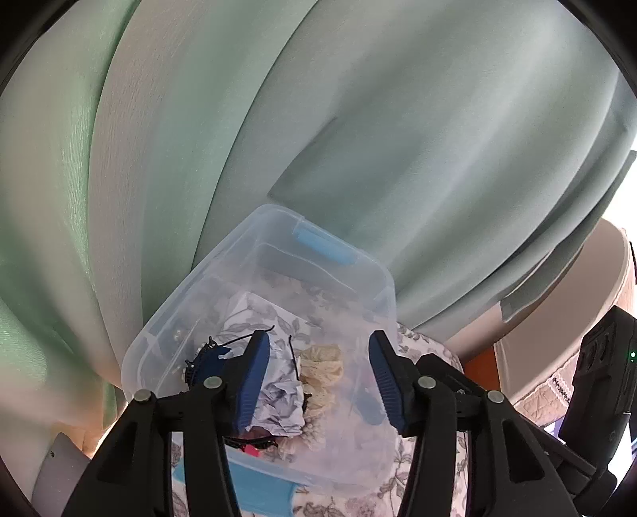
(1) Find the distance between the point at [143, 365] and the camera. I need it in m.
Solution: 0.128
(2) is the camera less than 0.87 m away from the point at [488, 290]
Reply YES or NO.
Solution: YES
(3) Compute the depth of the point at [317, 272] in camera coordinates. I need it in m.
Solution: 0.378
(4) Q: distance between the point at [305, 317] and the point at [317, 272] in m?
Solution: 0.099
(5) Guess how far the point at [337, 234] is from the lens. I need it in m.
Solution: 0.380
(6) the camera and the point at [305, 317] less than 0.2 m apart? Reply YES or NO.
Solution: NO
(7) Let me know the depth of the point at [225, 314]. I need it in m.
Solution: 0.363
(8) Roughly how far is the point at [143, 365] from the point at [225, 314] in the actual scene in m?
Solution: 0.236
